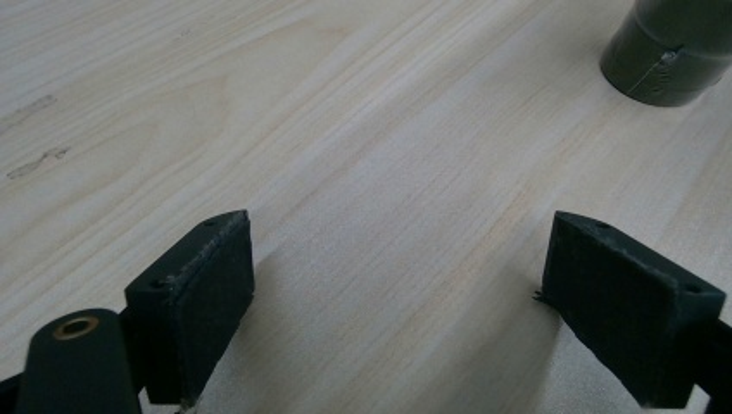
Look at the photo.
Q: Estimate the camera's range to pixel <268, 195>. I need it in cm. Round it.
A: 12cm
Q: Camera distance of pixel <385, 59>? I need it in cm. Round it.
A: 15cm
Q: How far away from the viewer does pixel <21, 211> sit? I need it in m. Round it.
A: 0.11m
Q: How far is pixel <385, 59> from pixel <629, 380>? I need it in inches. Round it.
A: 5in
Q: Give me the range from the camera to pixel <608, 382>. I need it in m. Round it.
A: 0.09m
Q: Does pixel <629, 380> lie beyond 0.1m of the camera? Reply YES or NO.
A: NO
